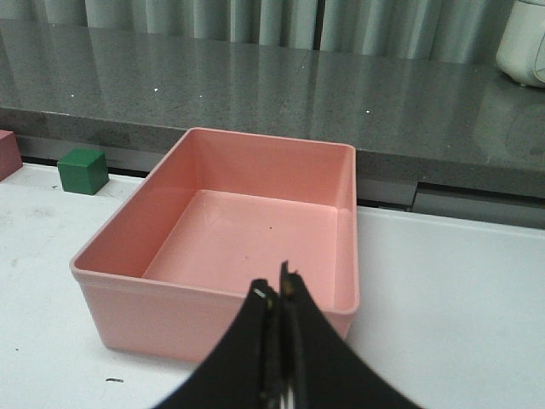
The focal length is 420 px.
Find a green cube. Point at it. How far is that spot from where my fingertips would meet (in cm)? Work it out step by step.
Where the fingertips would meet: pixel (280, 309), depth ≈ 11.7 cm
Green cube: pixel (82, 169), depth ≈ 60.5 cm
Ahead = object depth - fingertip depth = 60.5 - 11.7 = 48.8 cm
Right of the fingertips ≈ -27.2 cm
Down from the fingertips ≈ -6.7 cm
Total distance = √(ahead² + right² + down²) = √(48.8² + (-27.2)² + (-6.7)²) = 56.3 cm
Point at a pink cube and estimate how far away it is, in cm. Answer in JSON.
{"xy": [15, 162], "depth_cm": 67.1}
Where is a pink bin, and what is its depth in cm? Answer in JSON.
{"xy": [235, 204], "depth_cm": 61.8}
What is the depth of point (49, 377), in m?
0.374
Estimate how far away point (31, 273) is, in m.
0.482
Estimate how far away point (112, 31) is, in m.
1.177
